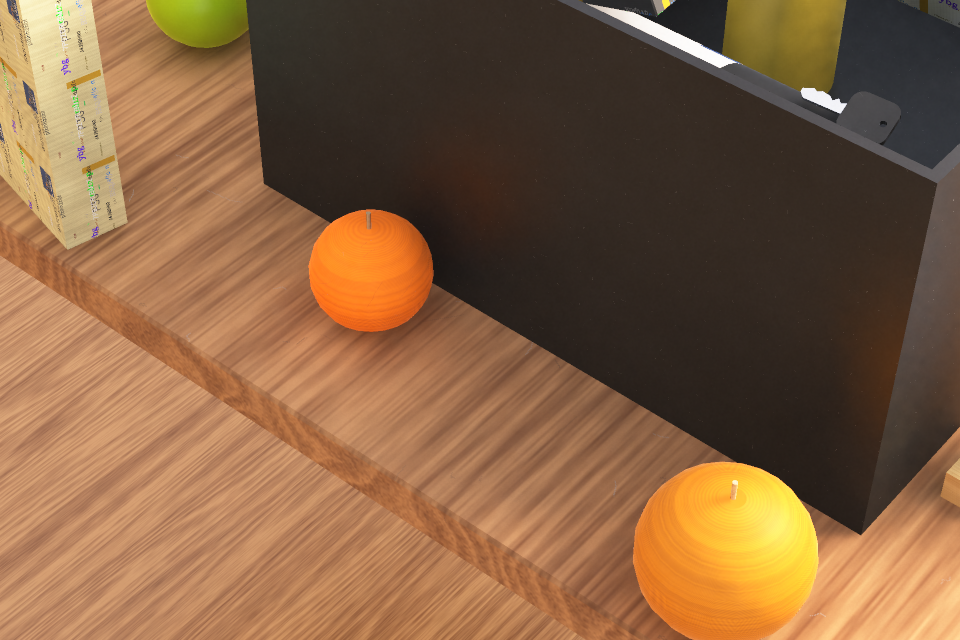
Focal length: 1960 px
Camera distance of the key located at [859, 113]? About 1010 millimeters
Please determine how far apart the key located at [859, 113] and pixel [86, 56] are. About 399 millimeters
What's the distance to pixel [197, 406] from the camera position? About 1917 millimeters
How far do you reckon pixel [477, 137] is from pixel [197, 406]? About 1007 millimeters
